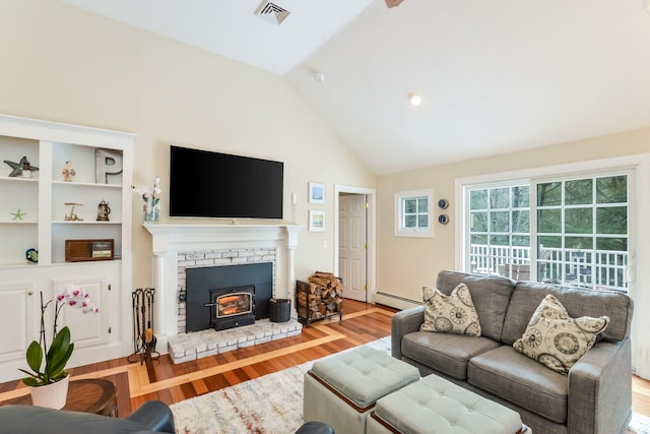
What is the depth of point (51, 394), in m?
1.406
